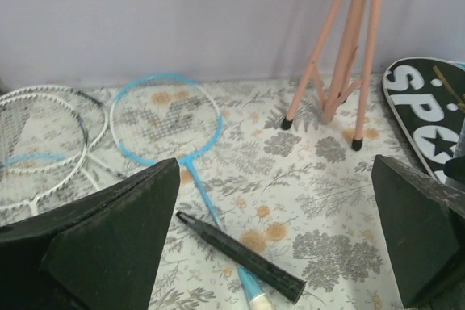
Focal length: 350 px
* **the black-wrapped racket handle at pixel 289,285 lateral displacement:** Right by 0.5 in.
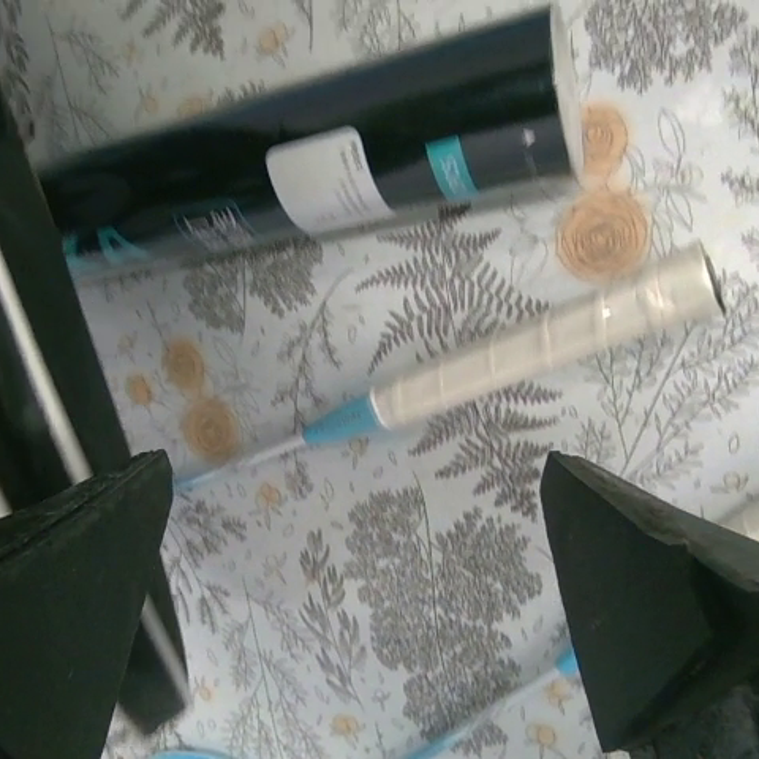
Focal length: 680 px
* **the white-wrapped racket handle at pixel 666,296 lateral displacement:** Right by 4.8 in.
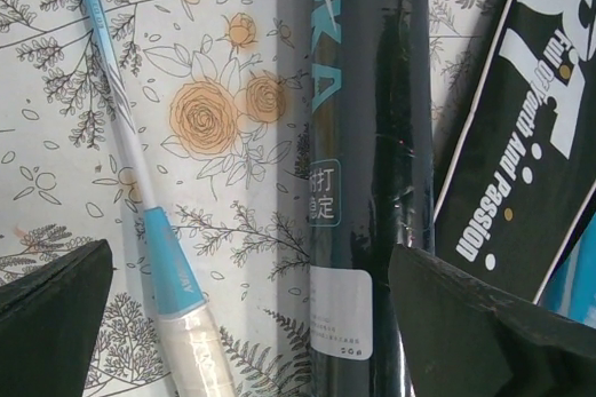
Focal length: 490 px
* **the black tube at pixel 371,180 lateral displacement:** Right by 2.3 in.
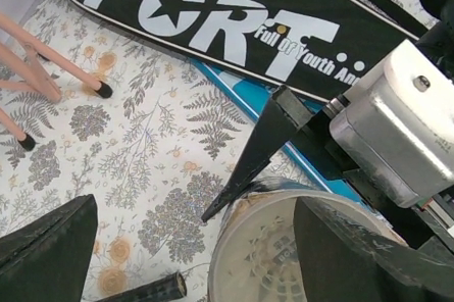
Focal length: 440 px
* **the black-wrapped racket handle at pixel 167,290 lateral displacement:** Left by 1.3 in.
